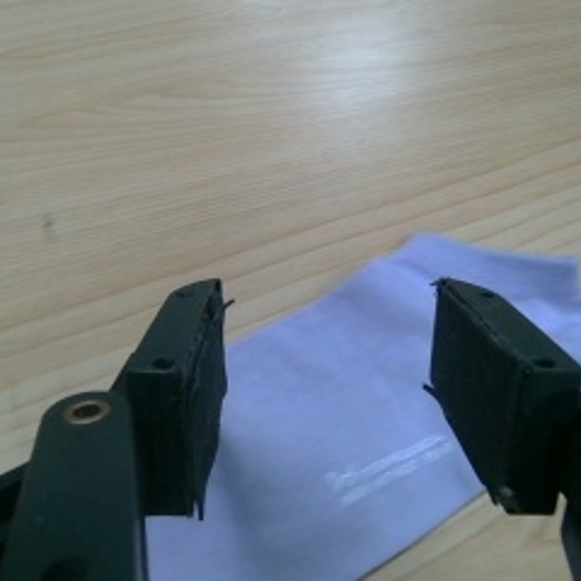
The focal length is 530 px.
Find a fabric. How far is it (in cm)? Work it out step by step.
Position in the image: (342, 473)
Opposite edges: (295, 313), (434, 525)
Size in pixels = √((434 - 295)² + (525 - 313)²) = 254 px
Real size ≈ 8.1 cm
Distance from the camera = focal length × real size / size in pixels = 530 × 8.1 / 254 = 16.9 cm
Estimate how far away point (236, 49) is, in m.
0.274
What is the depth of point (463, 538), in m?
0.153
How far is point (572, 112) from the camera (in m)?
0.261
